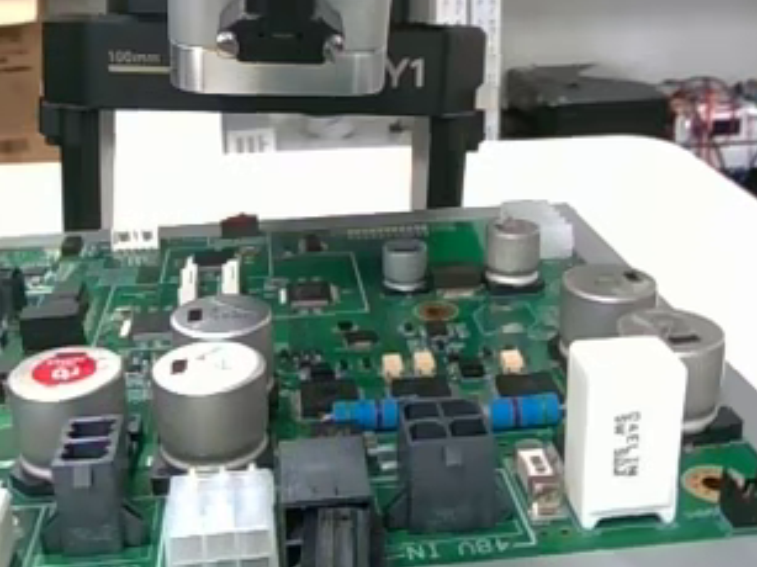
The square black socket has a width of 0.014 metres.
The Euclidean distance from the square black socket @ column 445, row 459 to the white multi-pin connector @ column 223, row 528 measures 0.034 metres.
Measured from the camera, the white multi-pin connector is 0.134 metres away.
